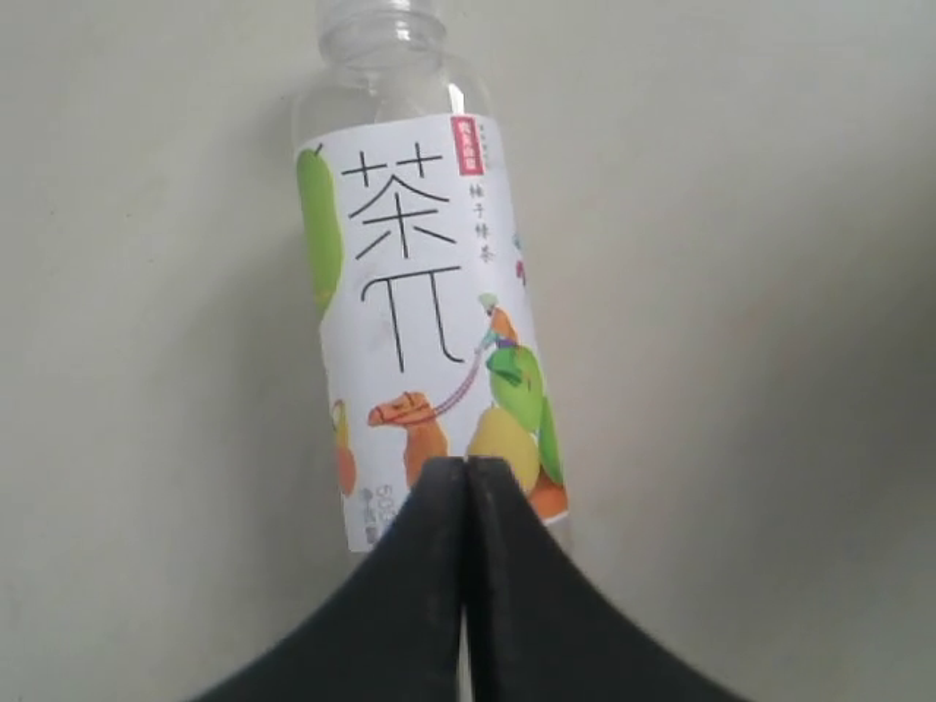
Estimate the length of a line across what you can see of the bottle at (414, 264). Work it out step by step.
Real size ≈ 5.8 cm
Edges: (313, 281), (521, 248)
Size in the image = √((521 - 313)² + (281 - 248)²) = 211 px
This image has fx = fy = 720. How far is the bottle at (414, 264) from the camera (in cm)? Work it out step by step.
Depth = focal length · real size / size in the image = 720 · 5.8 / 211 = 19.8 cm
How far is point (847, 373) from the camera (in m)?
0.243
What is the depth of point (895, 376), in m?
0.242
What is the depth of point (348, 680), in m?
0.060
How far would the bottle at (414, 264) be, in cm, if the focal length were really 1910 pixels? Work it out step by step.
Depth = focal length · real size / size in the image = 1910 · 5.8 / 211 = 52.5 cm
